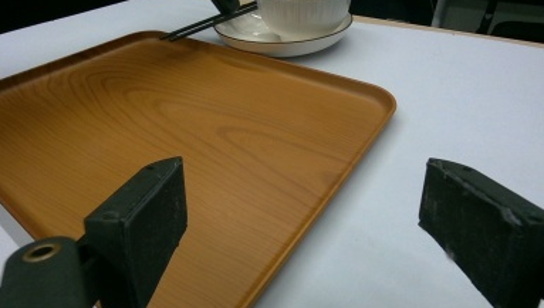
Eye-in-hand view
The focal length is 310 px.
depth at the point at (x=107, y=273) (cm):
7
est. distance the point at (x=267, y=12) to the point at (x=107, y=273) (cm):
34
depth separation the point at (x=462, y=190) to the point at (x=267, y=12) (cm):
27
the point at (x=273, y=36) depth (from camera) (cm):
42
